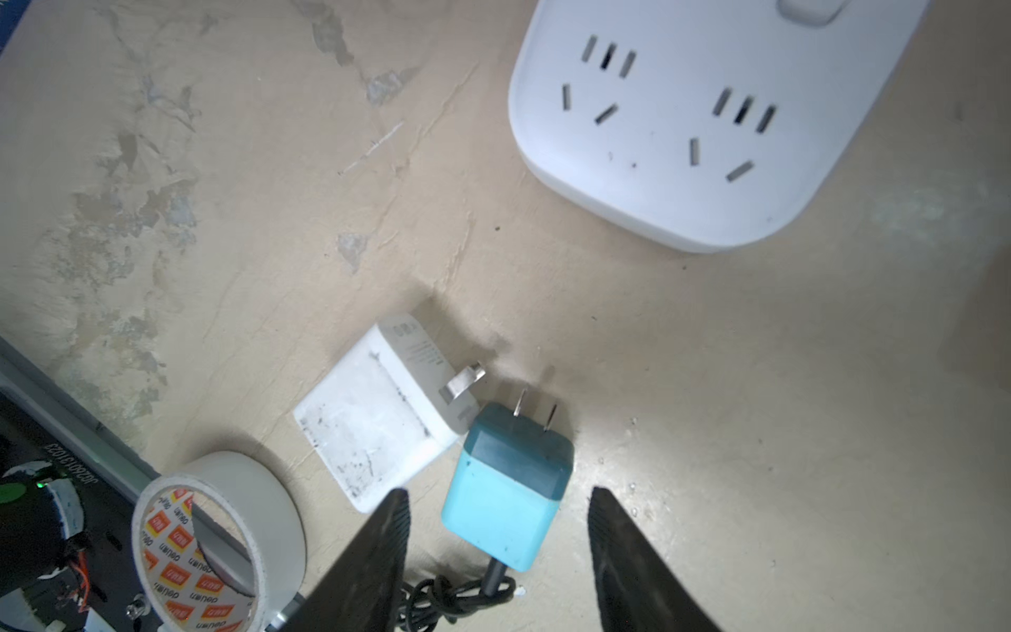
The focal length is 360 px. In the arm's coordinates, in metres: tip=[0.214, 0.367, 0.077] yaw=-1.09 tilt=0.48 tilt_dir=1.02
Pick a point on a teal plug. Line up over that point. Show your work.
Teal plug: at (514, 468)
Going straight down, the gripper lands at: (522, 452)
Offset right in the picture ≈ -0.003 m
Offset up in the picture ≈ -0.005 m
Picture right, in the arm's axes = (cos(yaw), sin(yaw)) = (cos(-1.09), sin(-1.09)) = (0.462, -0.887)
Picture up, in the arm's axes = (-sin(yaw), cos(yaw)) = (0.887, 0.462)
Move = offset right × picture right + offset up × picture up = -0.003 × (0.462, -0.887) + (-0.005) × (0.887, 0.462) = (-0.006, 0.000) m
Target = tip + move = (0.214, 0.367) + (-0.006, 0.000) = (0.208, 0.367) m
Length of the move = √((-0.006)² + 0.000²) = 0.006 m
Lined up before moving (within 0.02 m)? 0.006 < 0.02, so yes
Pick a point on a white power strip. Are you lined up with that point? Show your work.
White power strip: at (690, 110)
Going straight down, the gripper lands at: (522, 452)
Offset right in the picture ≈ 0.051 m
Offset up in the picture ≈ 0.105 m
Picture right, in the arm's axes = (cos(yaw), sin(yaw)) = (cos(-1.09), sin(-1.09)) = (0.462, -0.887)
Picture up, in the arm's axes = (-sin(yaw), cos(yaw)) = (0.887, 0.462)
Move = offset right × picture right + offset up × picture up = 0.051 × (0.462, -0.887) + 0.105 × (0.887, 0.462) = (0.117, 0.003) m
Target = tip + move = (0.214, 0.367) + (0.117, 0.003) = (0.331, 0.370) m
Length of the move = √(0.117² + 0.003²) = 0.117 m
Lined up (within 0.02 m)? 0.117 ≥ 0.02, so no
